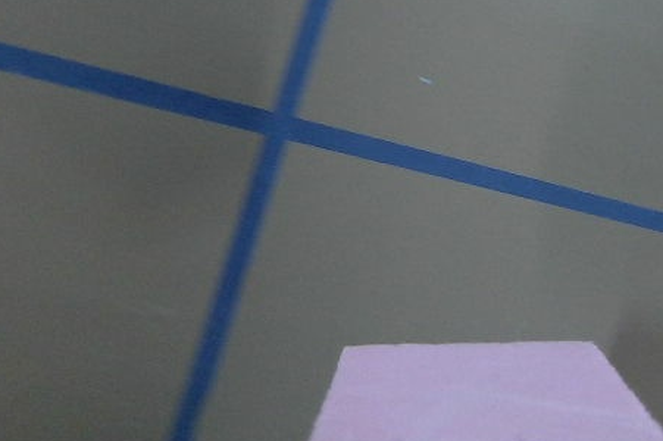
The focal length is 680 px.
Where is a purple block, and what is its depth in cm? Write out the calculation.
Pixel: (415, 407)
Endpoints: (322, 407), (643, 407)
Span in the image = 643 - 322 = 321 px
Actual span: about 5.3 cm
Distance from the camera = focal length * actual span / span in the image = 680 * 5.3 / 321 = 11.2 cm
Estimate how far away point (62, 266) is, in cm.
25.3
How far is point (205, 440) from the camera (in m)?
0.270
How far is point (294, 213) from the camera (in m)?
0.283
